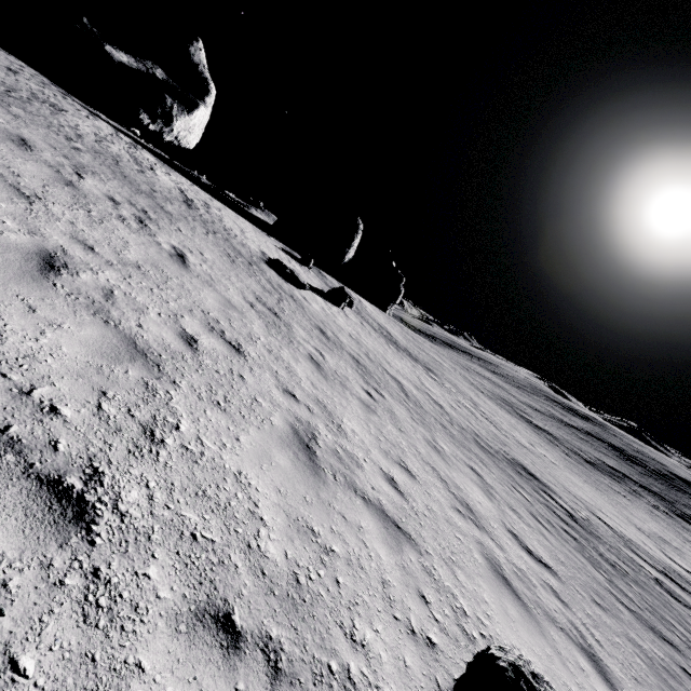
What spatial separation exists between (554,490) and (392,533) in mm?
15379

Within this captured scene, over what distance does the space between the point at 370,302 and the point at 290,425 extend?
133 feet

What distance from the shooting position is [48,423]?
2.71m

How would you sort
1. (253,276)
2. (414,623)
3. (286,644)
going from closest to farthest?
(286,644) → (414,623) → (253,276)

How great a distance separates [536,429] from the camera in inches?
1297

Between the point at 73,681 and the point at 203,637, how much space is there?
0.72 metres

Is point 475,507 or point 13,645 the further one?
point 475,507

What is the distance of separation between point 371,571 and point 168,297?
5.37m

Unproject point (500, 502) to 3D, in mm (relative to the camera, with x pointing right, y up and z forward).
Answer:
(4323, -4383, 9641)

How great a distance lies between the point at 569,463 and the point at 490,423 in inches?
359

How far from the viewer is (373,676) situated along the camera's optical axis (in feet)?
9.21

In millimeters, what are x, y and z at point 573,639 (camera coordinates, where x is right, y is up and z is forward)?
(3764, -4850, 5695)

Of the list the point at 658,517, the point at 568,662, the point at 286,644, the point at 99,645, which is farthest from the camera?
the point at 658,517

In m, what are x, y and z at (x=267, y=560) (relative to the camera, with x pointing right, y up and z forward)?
(-0.69, -1.91, 3.06)

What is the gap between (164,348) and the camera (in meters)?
4.74

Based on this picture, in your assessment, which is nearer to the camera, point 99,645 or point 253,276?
point 99,645

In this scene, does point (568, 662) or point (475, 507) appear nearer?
point (568, 662)

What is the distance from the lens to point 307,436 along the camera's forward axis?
545 cm

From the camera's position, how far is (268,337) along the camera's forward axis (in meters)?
8.13

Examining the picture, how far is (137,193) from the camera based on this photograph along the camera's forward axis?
1095 cm

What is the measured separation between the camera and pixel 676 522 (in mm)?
27016

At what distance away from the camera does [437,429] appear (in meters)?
12.4

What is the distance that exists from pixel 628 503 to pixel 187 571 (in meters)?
32.3
